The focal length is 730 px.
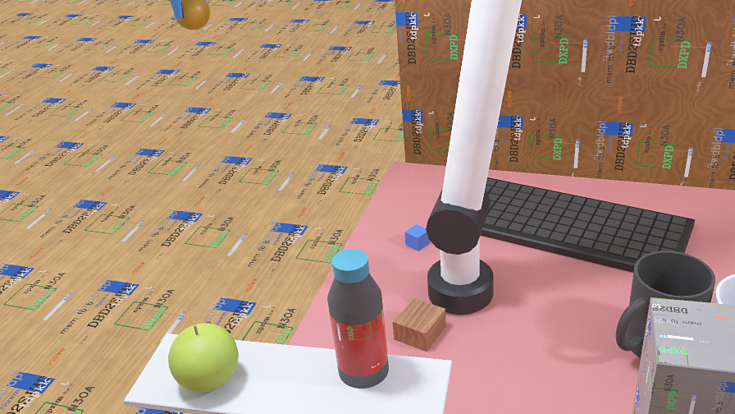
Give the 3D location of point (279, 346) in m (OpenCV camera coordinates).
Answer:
(-0.086, 0.135, 0.705)

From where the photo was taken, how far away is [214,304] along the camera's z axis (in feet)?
6.843

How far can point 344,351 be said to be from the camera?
2.065 feet

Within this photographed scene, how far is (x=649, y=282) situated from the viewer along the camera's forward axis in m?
0.801

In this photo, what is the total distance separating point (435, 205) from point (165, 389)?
35.0cm

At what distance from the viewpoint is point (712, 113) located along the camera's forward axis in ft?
3.571

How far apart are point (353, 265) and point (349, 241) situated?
42.1 centimetres

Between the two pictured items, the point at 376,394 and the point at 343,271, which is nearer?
the point at 343,271

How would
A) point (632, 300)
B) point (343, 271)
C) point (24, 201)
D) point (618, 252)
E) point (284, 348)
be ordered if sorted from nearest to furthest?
point (343, 271)
point (284, 348)
point (632, 300)
point (618, 252)
point (24, 201)

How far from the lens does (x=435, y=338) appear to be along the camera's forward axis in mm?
833

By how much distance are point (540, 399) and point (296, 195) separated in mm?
1871

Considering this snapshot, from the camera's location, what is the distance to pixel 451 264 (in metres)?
0.845

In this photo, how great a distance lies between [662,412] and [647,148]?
0.711 m

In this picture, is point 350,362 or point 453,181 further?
point 453,181

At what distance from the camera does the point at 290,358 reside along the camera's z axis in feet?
2.262

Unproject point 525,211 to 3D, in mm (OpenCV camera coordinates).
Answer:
(219, 6, 1007)

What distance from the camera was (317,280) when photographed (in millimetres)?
2137
